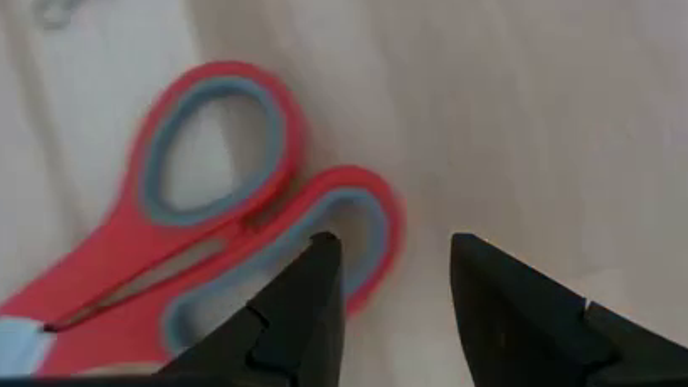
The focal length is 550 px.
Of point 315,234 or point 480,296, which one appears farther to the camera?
point 315,234

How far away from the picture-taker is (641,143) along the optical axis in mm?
166

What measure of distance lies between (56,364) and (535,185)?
0.466 feet

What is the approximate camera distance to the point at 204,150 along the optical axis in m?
0.154

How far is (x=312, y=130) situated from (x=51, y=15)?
80mm

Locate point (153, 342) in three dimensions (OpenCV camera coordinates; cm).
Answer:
(-5.0, 3.9, 14.6)

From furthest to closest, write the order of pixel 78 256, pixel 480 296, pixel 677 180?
pixel 677 180 → pixel 78 256 → pixel 480 296

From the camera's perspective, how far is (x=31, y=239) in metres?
0.151

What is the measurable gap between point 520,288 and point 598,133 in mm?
104

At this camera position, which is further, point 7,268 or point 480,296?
point 7,268

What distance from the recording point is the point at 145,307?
0.145 metres

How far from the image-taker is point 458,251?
0.333ft

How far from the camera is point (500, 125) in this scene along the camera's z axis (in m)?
0.161

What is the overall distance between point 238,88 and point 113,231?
0.165ft

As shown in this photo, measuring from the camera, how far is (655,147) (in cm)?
16.6

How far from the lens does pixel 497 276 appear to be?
0.084 m

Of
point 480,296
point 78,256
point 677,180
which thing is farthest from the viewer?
point 677,180

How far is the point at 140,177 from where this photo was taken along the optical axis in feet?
0.479

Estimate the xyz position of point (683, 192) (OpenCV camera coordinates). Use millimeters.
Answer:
(105, 0, 167)

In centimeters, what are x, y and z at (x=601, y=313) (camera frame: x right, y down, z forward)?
(3.4, 1.6, 7.2)

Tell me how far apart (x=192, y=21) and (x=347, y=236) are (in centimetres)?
7.5

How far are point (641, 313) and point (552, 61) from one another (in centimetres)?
8.1
